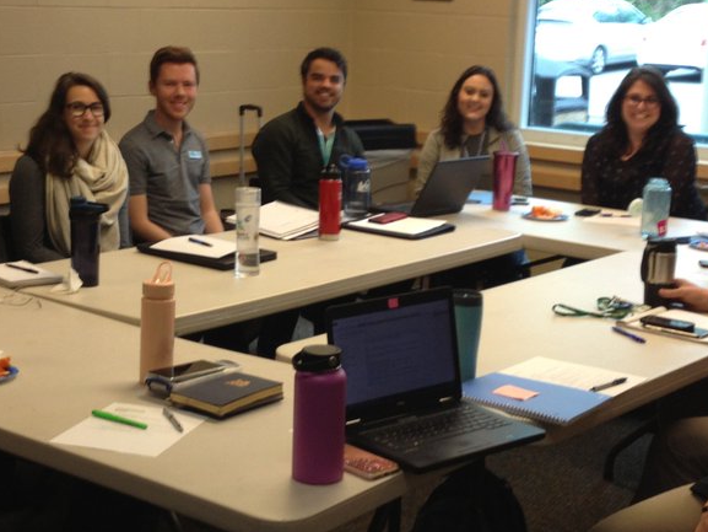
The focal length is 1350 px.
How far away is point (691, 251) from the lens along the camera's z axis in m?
4.37

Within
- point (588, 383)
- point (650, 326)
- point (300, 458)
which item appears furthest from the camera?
point (650, 326)

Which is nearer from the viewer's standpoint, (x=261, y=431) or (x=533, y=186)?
(x=261, y=431)

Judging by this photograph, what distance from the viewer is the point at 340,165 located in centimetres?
509

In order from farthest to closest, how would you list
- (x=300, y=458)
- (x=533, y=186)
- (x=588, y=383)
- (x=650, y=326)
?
(x=533, y=186) → (x=650, y=326) → (x=588, y=383) → (x=300, y=458)

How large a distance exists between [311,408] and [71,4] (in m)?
3.83

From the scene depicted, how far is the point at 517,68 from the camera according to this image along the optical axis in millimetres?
6759

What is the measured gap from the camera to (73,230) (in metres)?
3.48

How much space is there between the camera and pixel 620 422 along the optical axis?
4735 millimetres

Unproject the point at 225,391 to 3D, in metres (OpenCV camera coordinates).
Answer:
(-0.24, 0.24, 2.56)

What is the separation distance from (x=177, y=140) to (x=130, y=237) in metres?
0.44

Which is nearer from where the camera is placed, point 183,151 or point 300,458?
point 300,458

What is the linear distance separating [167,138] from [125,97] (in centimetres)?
116

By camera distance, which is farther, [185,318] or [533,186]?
[533,186]

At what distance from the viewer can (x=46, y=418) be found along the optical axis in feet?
8.05

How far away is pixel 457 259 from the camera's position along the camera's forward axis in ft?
13.7

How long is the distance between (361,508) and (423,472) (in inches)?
5.8

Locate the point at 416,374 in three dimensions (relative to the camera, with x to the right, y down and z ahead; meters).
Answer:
(0.12, 0.20, 2.56)

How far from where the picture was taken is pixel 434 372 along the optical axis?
260 centimetres

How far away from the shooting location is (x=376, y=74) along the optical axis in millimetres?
7120

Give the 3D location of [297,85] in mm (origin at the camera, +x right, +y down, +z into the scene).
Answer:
(-285, -908, 6808)

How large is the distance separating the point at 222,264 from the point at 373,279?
0.42m

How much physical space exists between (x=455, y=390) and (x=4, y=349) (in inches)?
38.8
